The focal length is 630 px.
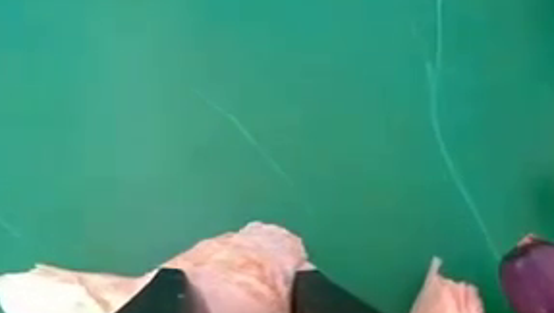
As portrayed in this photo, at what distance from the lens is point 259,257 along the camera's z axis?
11.1cm

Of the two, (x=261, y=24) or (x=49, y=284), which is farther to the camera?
(x=261, y=24)

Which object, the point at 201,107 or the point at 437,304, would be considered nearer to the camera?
the point at 437,304

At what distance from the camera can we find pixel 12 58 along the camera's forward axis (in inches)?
6.01

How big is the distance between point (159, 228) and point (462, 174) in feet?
0.226

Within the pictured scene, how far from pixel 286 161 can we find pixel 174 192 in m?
0.027

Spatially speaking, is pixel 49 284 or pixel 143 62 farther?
pixel 143 62

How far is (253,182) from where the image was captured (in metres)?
0.145

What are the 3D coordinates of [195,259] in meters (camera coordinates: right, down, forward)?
(-0.015, 0.019, 0.112)

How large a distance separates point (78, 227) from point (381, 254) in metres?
0.069

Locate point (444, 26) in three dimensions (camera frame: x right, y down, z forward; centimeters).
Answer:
(3.9, -3.1, 15.7)

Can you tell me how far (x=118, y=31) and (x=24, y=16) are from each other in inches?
1.02

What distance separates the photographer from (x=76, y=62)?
0.500 feet

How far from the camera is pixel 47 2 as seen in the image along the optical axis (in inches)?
6.19

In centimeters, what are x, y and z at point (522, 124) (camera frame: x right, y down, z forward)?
(5.4, -0.7, 15.0)

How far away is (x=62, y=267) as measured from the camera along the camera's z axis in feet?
0.451

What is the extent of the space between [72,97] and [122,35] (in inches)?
0.79

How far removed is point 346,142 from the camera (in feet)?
0.485

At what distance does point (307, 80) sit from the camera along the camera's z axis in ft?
0.500

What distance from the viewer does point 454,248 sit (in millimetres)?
141

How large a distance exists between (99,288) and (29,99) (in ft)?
0.173
